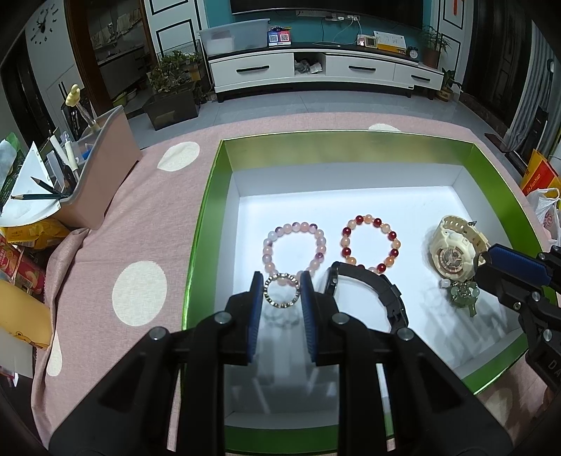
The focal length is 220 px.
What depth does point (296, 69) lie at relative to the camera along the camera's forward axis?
4.360 ft

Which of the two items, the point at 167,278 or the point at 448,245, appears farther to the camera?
the point at 167,278

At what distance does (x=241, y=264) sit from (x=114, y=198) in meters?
0.236

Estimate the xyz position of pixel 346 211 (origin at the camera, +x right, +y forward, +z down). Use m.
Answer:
(0.065, 0.203, -0.011)

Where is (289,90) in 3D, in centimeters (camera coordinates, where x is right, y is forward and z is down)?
(7.0, 145.2, -102.7)

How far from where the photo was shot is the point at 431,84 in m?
1.311

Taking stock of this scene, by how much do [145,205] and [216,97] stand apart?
163.2 centimetres

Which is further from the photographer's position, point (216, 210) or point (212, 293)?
point (216, 210)

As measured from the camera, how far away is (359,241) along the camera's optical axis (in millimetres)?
183

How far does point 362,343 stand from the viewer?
0.062 meters

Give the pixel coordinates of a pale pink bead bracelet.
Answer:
[295, 246]

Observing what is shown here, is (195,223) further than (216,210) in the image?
Yes

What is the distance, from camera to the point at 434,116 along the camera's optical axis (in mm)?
1283

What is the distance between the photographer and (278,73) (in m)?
1.303

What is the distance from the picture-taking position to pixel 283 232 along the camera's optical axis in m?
0.192

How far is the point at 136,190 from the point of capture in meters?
0.253

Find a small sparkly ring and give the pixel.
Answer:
[282,291]

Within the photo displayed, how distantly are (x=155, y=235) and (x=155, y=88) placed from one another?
1731 millimetres

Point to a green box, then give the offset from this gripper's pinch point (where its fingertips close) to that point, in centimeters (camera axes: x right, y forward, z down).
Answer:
(205,218), offset (-4.5, -0.5, -3.7)

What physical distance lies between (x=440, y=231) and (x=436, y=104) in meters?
2.213

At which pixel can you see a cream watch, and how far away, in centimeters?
(456, 249), 13.0 centimeters

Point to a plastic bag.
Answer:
(547,210)

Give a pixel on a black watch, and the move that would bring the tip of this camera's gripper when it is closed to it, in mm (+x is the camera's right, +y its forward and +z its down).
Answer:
[368,291], offset (70, 24, 20)
